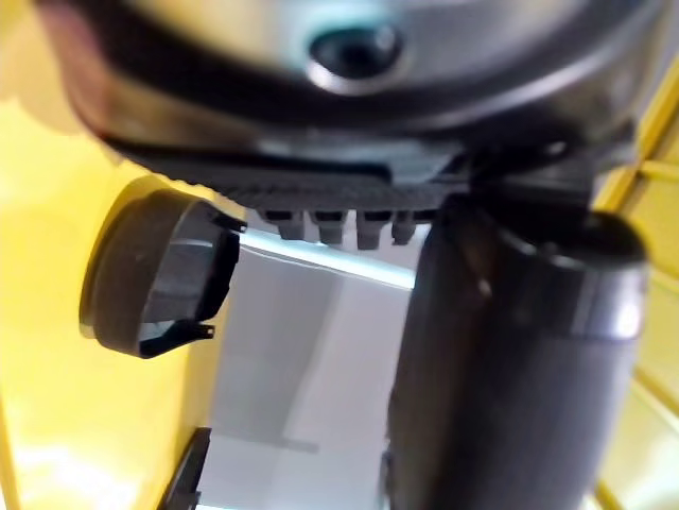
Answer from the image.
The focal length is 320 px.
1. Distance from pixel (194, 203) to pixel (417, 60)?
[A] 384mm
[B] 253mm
B
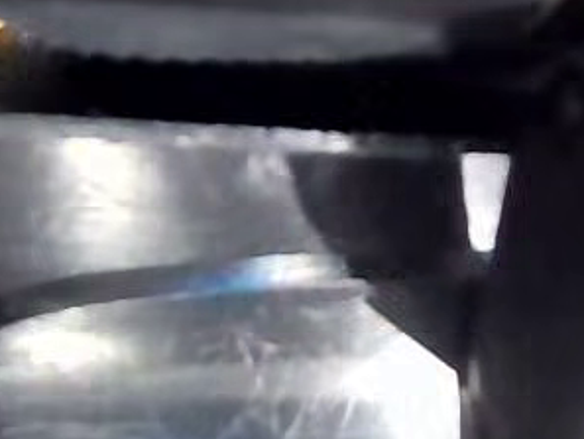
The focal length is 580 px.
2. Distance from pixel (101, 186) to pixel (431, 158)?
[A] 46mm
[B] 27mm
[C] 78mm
A
